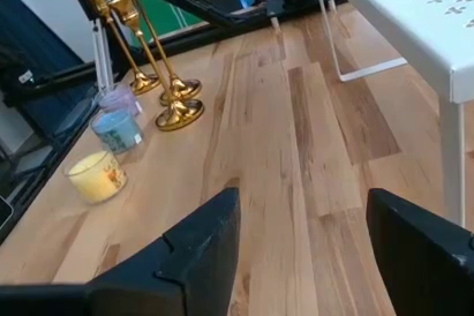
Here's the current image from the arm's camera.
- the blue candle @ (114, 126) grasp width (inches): 2
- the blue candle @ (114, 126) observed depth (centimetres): 45
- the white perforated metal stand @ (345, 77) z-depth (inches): 18
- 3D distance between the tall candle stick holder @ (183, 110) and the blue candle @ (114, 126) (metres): 0.09
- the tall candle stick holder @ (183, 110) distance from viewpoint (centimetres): 48
